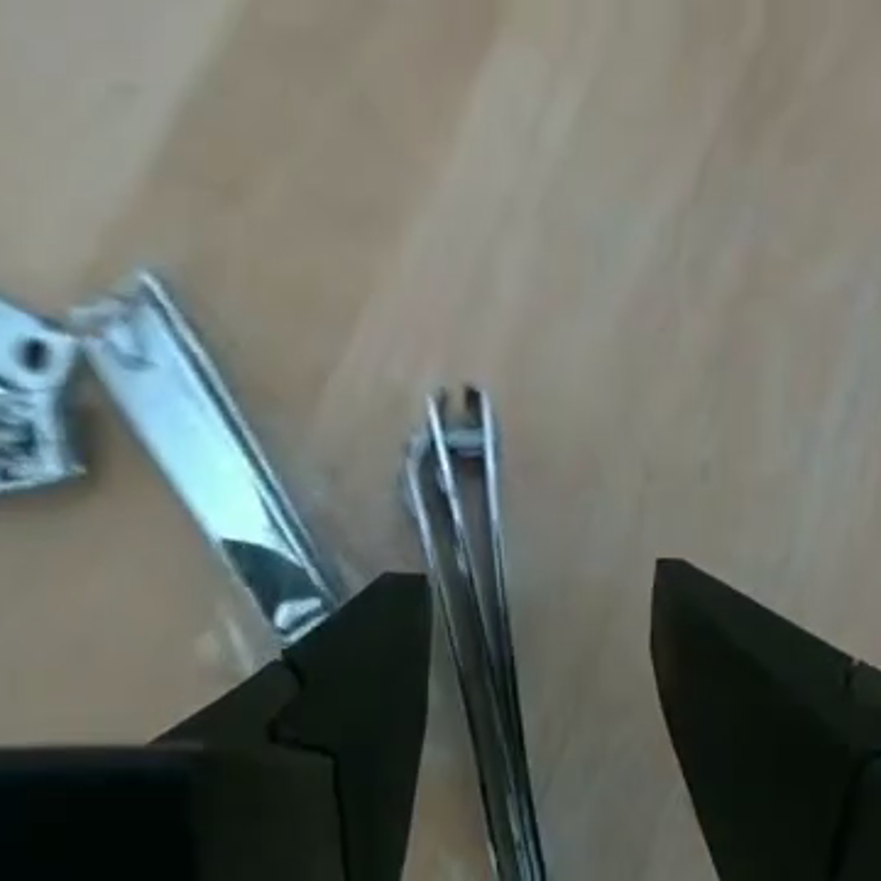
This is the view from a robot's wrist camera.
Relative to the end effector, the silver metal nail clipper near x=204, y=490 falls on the left.
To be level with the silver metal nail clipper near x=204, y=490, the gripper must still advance 21 mm.
